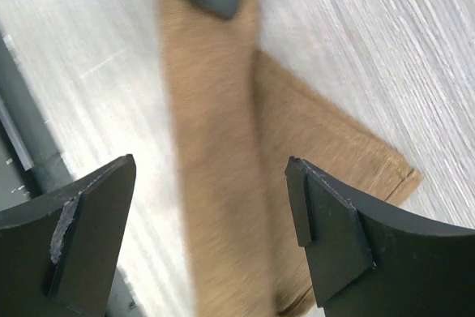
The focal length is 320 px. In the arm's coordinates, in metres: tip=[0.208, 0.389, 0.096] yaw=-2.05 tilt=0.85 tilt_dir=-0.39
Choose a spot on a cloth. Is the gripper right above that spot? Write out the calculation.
Cloth: at (245, 116)
Where the gripper would land: (220, 155)
Offset right in the picture ~ 0.015 m
Offset up in the picture ~ 0.025 m
Picture right, in the arm's axes = (cos(yaw), sin(yaw)) = (cos(-2.05), sin(-2.05)) = (-0.461, -0.887)
Picture up, in the arm's axes = (-sin(yaw), cos(yaw)) = (0.887, -0.461)
Move = offset right * picture right + offset up * picture up = 0.015 * (-0.461, -0.887) + 0.025 * (0.887, -0.461) = (0.015, -0.025) m
Goal = tip + move = (0.208, 0.389) + (0.015, -0.025) = (0.223, 0.364) m
Length of the move = sqrt(0.015**2 + (-0.025)**2) = 0.029 m
Lined up (within 0.02 m)? 0.029 >= 0.02, so no
